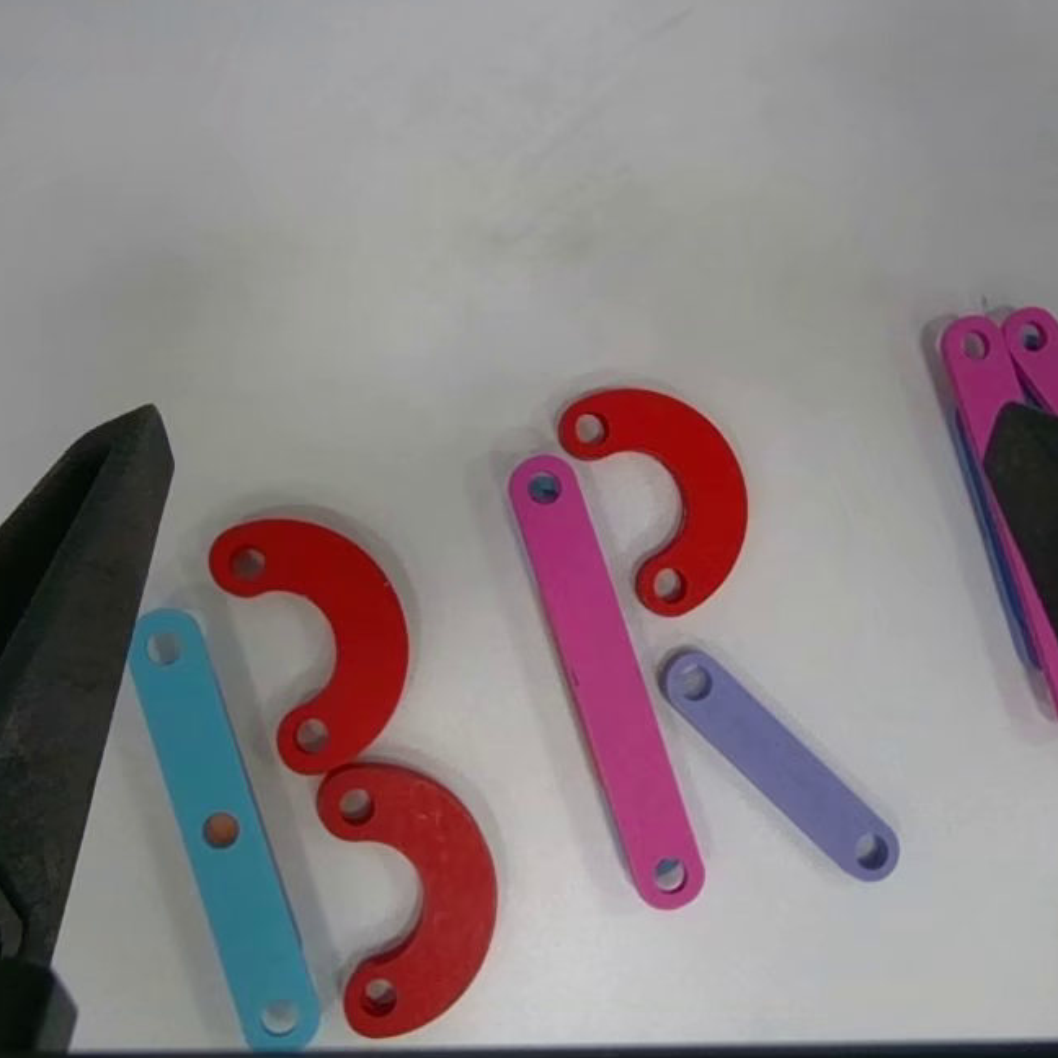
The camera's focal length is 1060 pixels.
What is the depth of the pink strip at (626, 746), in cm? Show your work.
Actual span ≈ 13.2 cm
Edges: (532, 457), (679, 906)
Span in pixels = sqrt((679 - 532)^2 + (906 - 457)^2) = 472 px
Depth = focal length * actual span / span in pixels = 1060 * 13.2 / 472 = 29.6 cm
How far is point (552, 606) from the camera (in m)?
0.296
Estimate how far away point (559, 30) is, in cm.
33.0
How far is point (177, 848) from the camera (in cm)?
28.5
